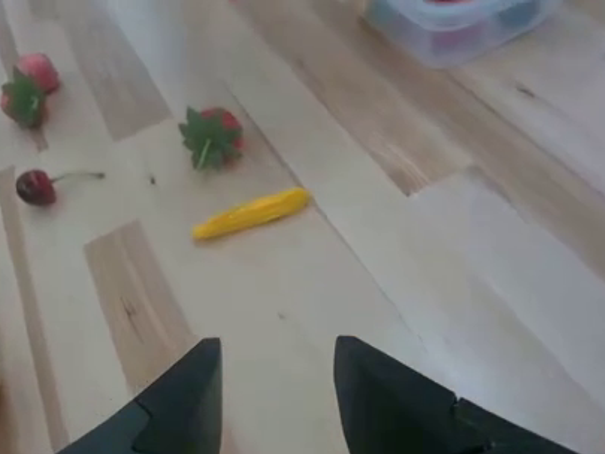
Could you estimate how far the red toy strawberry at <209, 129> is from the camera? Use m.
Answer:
Roughly 0.284 m
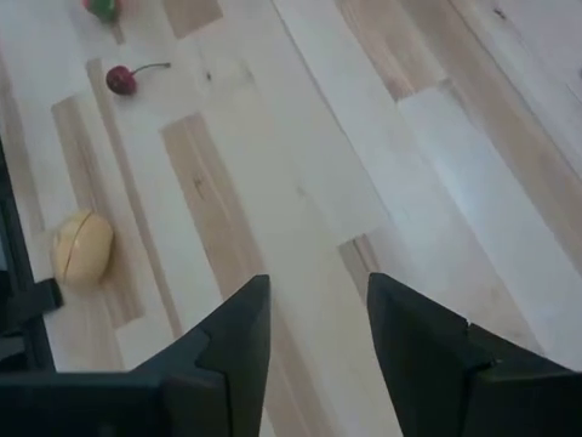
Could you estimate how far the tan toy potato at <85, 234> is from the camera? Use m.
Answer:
Roughly 0.279 m
